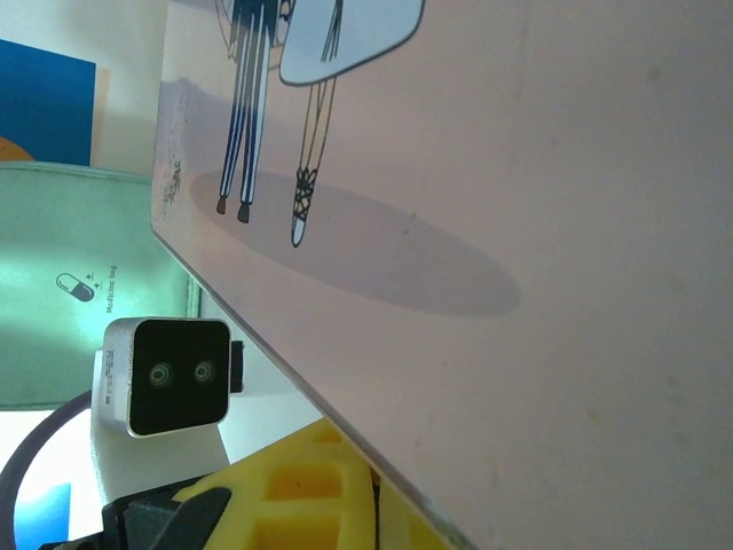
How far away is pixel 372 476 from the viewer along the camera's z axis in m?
0.065

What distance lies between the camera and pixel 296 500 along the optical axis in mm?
61

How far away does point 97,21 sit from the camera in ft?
1.821

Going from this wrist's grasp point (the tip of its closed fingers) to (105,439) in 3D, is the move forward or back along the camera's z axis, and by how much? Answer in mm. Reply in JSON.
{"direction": "forward", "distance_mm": 67}

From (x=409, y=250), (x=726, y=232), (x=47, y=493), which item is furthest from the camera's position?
(x=47, y=493)

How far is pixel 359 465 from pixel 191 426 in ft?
0.406

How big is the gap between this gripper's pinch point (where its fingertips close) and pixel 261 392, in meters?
0.277

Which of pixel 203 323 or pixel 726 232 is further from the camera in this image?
pixel 203 323

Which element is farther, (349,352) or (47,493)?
(47,493)

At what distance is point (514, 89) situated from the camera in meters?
0.046

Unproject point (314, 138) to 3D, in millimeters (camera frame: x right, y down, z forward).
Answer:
(-8, -23, 74)

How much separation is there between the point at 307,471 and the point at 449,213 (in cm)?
4.6

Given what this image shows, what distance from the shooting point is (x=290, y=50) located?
0.082 metres

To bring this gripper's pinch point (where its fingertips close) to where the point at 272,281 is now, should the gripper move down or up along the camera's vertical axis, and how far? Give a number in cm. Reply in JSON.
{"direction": "up", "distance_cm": 3.2}

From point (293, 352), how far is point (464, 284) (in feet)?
0.123

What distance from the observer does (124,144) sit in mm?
576

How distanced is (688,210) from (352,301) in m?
0.042

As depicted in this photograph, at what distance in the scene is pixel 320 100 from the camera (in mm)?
73

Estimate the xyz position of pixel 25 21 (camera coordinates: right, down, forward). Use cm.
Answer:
(-39.3, -29.5, 51.9)

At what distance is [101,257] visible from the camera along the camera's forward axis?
481 mm

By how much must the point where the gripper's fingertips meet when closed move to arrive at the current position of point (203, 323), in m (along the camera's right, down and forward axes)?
(-0.066, -0.014, 0.085)

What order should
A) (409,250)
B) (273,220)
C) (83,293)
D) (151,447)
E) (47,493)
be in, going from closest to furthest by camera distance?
(409,250) < (273,220) < (151,447) < (83,293) < (47,493)

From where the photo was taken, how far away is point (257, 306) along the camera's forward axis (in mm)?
89

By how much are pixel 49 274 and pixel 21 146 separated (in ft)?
0.601

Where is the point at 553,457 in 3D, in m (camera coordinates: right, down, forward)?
(0.018, 0.017, 0.042)

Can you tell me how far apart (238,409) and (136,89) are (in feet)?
1.466
